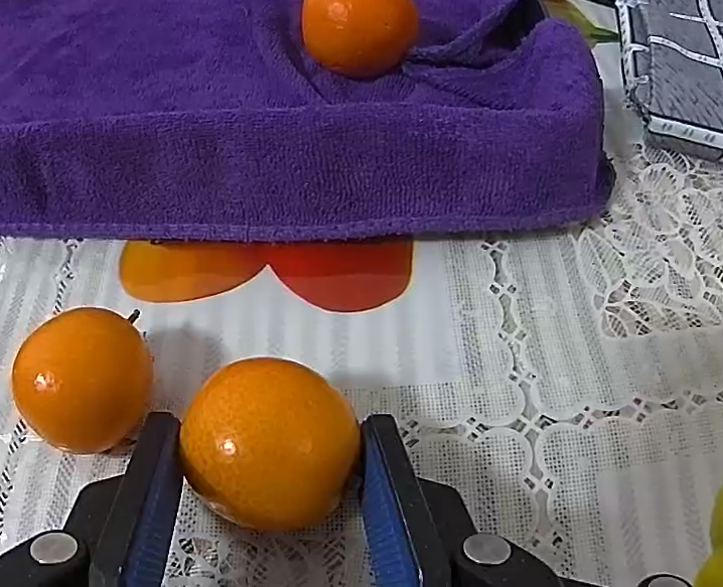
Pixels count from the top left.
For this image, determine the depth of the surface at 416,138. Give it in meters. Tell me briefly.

From the lens, the surface at 416,138 is about 0.149 m away.

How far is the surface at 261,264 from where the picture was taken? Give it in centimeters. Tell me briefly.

The camera is separated from the surface at 261,264 by 16.8 cm.

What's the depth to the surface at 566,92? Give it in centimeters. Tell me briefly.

Along the camera's viewing axis, the surface at 566,92 is 15.5 cm out.

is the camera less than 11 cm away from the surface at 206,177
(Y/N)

N

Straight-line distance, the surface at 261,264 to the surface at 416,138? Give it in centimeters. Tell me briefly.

The distance from the surface at 261,264 to the surface at 416,138 is 5.5 cm.

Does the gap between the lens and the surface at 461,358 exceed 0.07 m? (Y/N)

Y

